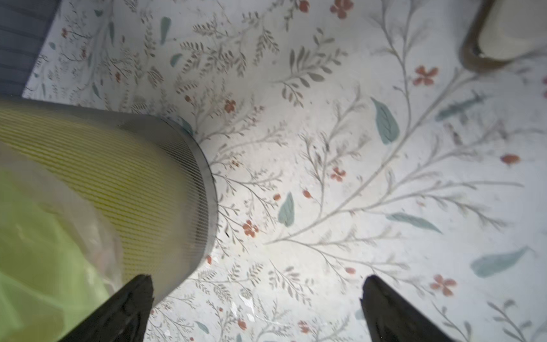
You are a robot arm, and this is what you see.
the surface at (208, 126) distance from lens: 24.7 cm
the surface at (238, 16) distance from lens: 21.1 cm
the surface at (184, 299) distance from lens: 30.8 cm
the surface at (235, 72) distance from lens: 22.1 cm
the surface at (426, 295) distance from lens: 17.5 cm
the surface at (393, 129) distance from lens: 16.9 cm
